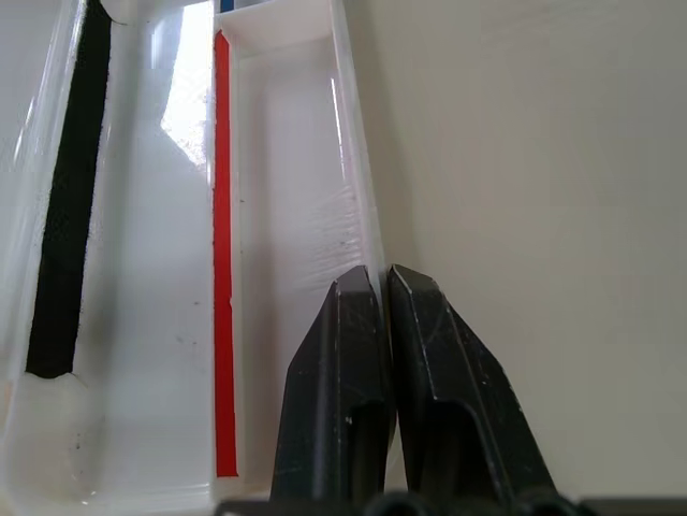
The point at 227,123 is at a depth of 12.7 cm.
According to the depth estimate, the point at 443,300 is 7.5 cm from the camera.
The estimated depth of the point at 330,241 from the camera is 11.3 cm.
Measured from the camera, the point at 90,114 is 12.4 cm away.
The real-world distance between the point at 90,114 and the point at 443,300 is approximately 11.6 cm.
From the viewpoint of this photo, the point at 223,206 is 11.8 cm away.
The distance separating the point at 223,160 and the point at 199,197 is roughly 1.3 cm.
